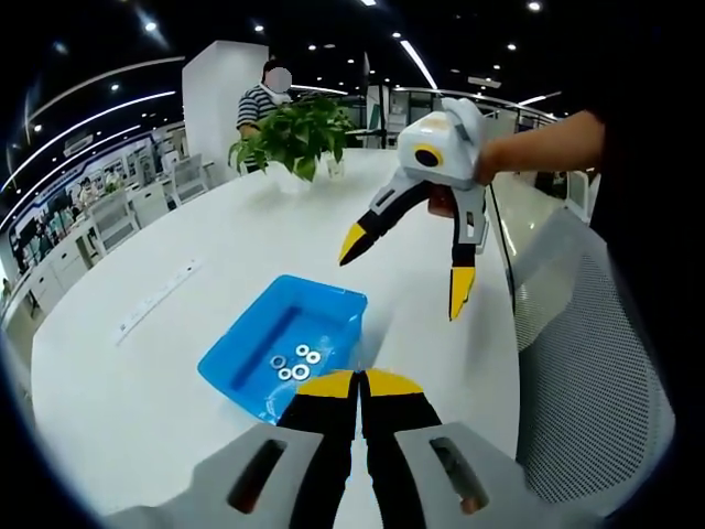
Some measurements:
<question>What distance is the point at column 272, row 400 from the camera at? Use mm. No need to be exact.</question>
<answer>201</answer>
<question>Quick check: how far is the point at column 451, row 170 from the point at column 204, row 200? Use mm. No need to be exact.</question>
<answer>999</answer>
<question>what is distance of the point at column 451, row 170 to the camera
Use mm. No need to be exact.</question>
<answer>185</answer>
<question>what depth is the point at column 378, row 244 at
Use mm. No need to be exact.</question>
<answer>457</answer>
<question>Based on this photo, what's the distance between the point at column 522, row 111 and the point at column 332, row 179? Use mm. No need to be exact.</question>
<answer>6330</answer>
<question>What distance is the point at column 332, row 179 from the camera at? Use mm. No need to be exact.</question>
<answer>851</answer>
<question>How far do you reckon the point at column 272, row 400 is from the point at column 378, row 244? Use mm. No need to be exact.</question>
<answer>339</answer>
